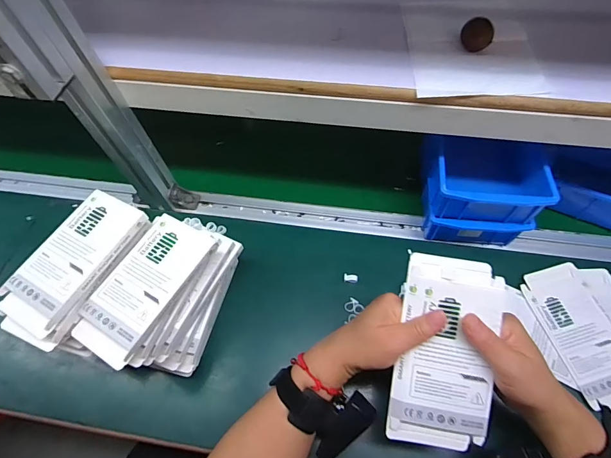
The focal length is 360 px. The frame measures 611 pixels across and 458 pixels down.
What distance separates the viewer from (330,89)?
0.371m

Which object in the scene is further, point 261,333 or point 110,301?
point 261,333

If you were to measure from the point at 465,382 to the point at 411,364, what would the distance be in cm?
4.9

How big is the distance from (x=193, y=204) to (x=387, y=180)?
1.119ft

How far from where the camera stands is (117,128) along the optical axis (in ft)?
1.392

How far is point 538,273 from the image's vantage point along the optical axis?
0.475m

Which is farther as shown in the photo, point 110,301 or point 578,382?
point 578,382

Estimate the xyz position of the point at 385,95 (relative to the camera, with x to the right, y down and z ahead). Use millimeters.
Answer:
(83, -138, 364)

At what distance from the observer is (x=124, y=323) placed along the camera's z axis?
359 mm

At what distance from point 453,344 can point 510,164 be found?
0.299 meters

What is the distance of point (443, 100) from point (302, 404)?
330mm

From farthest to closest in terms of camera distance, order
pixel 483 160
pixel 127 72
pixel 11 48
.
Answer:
pixel 483 160 > pixel 127 72 > pixel 11 48

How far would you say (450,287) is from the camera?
0.331 m

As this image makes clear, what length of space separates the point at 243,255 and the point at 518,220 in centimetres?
36.9

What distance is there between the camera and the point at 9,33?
28.8cm

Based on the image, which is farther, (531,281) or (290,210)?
(290,210)

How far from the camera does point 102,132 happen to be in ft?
1.387

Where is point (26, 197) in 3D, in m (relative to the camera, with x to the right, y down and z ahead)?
(-0.444, -0.051, 0.582)

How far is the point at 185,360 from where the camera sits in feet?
1.390

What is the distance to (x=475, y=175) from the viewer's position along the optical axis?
1.773 ft

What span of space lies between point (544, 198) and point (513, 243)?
116 millimetres

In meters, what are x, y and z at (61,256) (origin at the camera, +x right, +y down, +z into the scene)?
(-0.254, 0.028, 0.383)

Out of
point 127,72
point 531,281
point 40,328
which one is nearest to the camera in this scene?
point 40,328
